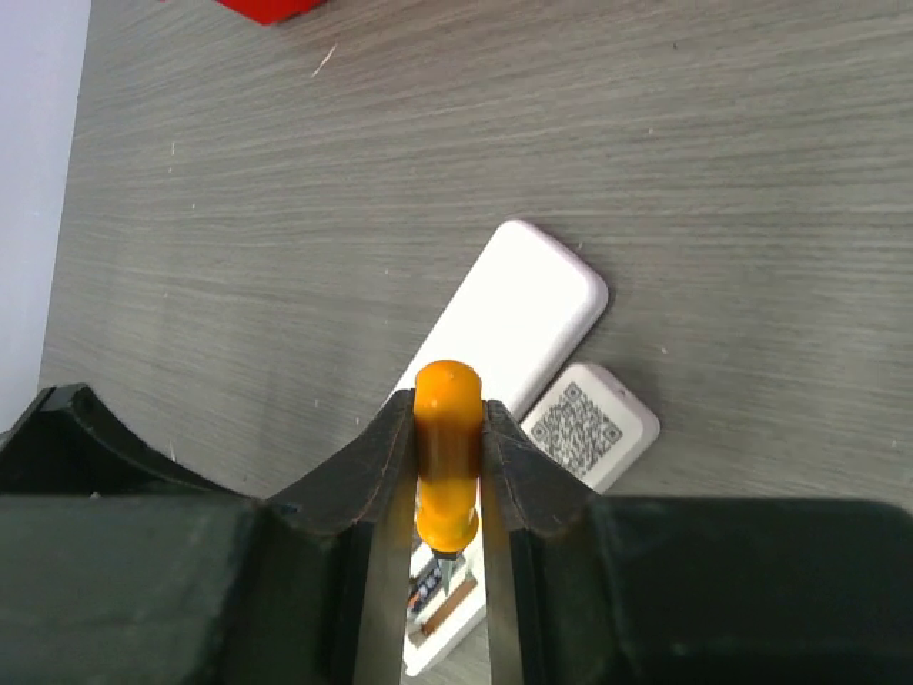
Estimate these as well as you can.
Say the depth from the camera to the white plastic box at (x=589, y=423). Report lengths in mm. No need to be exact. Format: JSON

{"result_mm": 189}

